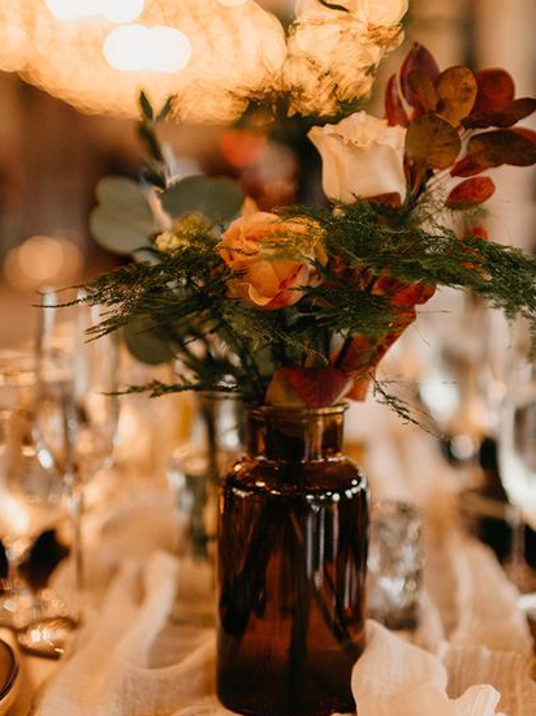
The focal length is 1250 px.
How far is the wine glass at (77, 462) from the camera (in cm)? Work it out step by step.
Opposite edges: (77, 288), (75, 614)
Physical span ≈ 32.5 cm
Span in the image = √((77 - 75)² + (614 - 288)²) = 326 px
Depth = focal length × physical span / span in the image = 1250 × 32.5 / 326 = 124.6 cm
